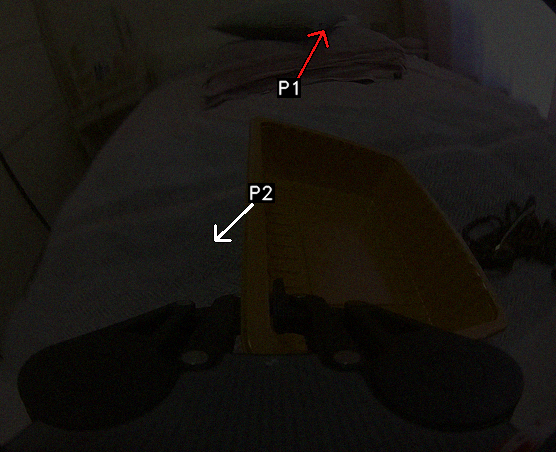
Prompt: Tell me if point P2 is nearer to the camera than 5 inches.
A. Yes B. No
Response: B

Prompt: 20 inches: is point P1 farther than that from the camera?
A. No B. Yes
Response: B

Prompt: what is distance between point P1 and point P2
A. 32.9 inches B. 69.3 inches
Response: A

